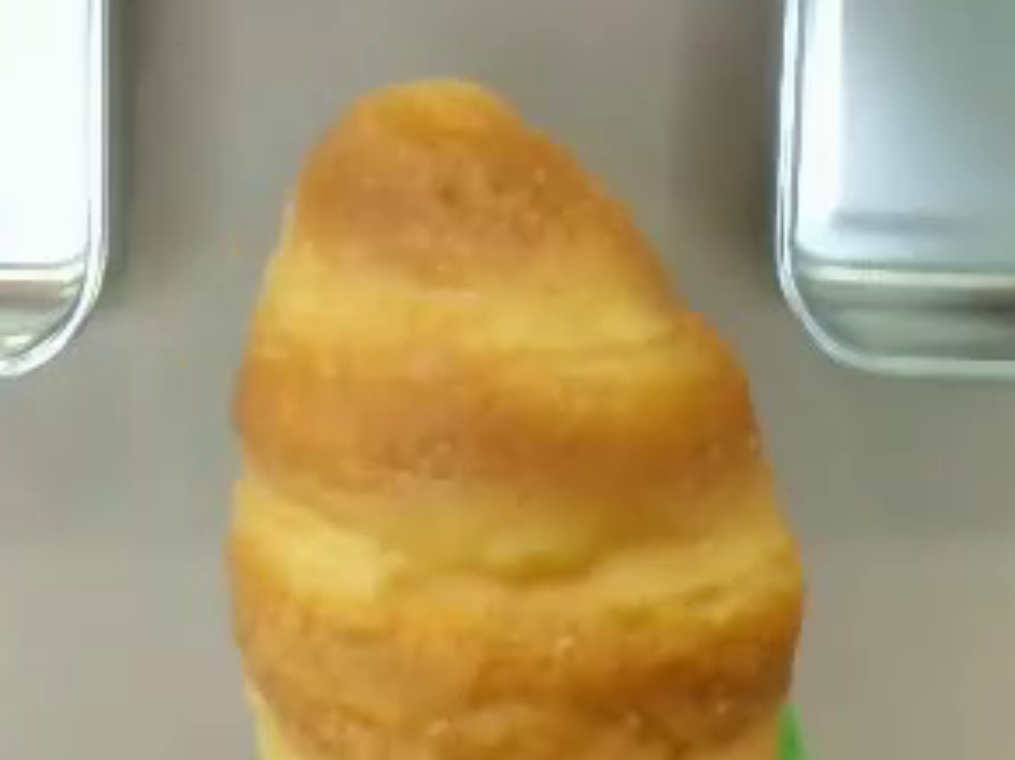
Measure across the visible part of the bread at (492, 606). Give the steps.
Real size ≈ 5.1 cm
Opposite edges: (234, 615), (801, 596)
Size in pixels = √((801 - 234)² + (615 - 596)²) = 567 px
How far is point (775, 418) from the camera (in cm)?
31.9
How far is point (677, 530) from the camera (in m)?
0.105
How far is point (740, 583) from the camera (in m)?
0.107
